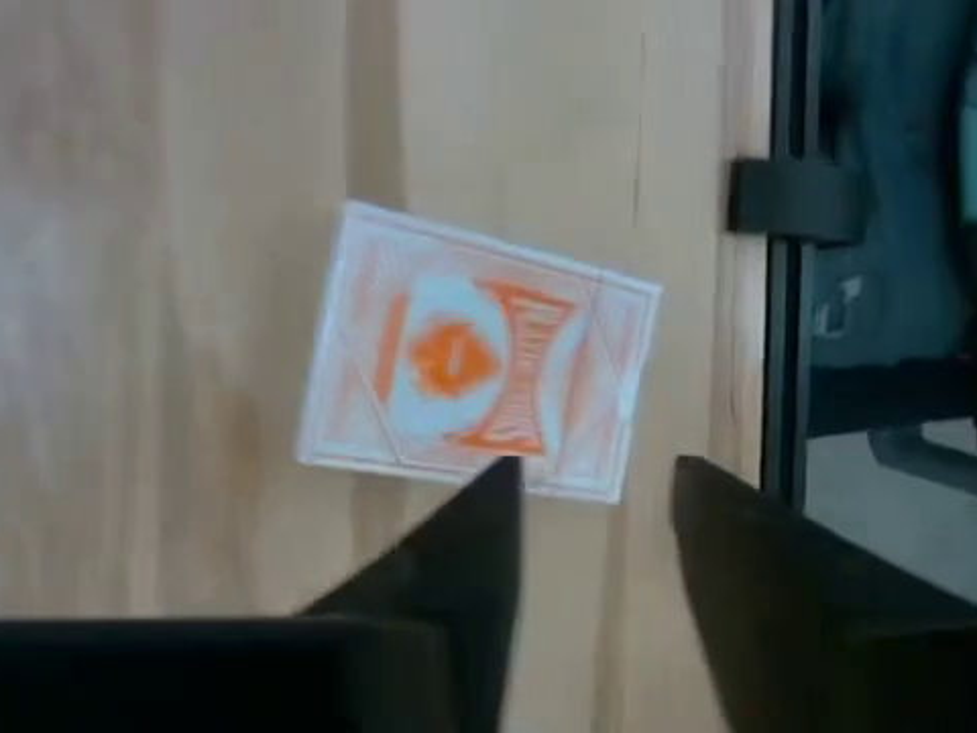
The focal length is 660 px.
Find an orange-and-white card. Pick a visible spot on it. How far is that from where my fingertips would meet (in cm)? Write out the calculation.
Where the fingertips would meet: pixel (606, 488), depth ≈ 11.0 cm
Orange-and-white card: pixel (485, 334), depth ≈ 17.7 cm
Forward = object depth − fingertip depth = 17.7 − 11.0 = 6.7 cm
Right of the fingertips ≈ -2.6 cm
Down from the fingertips ≈ -2.9 cm
Distance = √(forward² + right² + down²) = √(6.7² + (-2.6)² + (-2.9)²) = 7.7 cm
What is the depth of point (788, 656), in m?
0.07
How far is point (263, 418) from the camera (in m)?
0.17
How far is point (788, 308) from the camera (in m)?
0.24
